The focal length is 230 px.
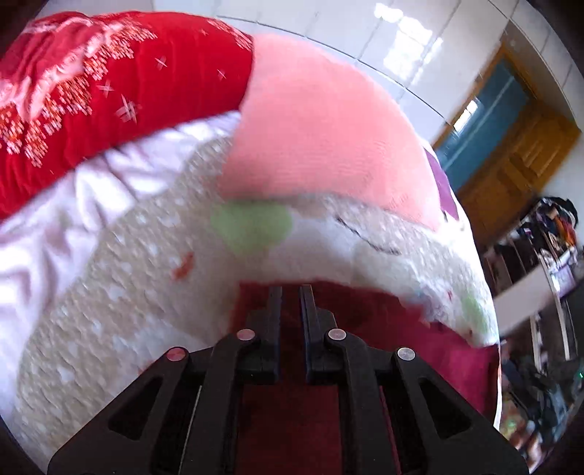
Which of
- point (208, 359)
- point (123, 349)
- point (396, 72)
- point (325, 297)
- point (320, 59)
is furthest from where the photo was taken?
point (396, 72)

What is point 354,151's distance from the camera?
24.8 centimetres

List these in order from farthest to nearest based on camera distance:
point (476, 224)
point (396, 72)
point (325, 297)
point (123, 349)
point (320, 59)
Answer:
point (476, 224), point (396, 72), point (320, 59), point (325, 297), point (123, 349)

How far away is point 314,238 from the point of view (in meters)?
0.259

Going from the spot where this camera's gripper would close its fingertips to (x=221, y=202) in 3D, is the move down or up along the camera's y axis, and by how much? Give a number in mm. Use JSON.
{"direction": "up", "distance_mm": 77}

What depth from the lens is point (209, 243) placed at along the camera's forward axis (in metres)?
0.213

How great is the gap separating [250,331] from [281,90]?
0.923 feet

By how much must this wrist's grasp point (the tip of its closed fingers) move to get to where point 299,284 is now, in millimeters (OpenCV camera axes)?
(11, 10, 91)

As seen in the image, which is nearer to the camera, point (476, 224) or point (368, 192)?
point (368, 192)

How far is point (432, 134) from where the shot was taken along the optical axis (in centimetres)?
142.0

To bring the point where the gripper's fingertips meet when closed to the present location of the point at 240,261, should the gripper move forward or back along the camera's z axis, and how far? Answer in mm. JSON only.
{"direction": "forward", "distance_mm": 84}

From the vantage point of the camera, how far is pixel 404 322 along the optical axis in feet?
0.738

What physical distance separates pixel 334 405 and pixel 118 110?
377 mm

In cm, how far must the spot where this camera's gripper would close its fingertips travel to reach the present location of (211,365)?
7.5

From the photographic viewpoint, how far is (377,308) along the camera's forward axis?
0.730 ft

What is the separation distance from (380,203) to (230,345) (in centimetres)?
31.7

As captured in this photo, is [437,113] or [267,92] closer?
[267,92]

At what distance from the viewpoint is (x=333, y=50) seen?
107.7cm

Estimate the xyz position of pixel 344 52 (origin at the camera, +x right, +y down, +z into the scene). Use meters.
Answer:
(0.365, -1.221, 1.070)

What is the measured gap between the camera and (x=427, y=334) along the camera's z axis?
0.742ft

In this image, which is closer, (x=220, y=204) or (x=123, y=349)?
(x=123, y=349)

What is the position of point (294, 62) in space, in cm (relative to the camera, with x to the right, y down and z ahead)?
(0.9, -26.6, 26.4)

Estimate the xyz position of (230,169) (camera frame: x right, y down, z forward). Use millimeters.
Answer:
(-66, -79, 242)

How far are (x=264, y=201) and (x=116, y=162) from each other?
0.689ft

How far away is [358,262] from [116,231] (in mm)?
272

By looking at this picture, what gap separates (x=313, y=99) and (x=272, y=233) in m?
0.172

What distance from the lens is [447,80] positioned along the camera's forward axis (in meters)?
1.024
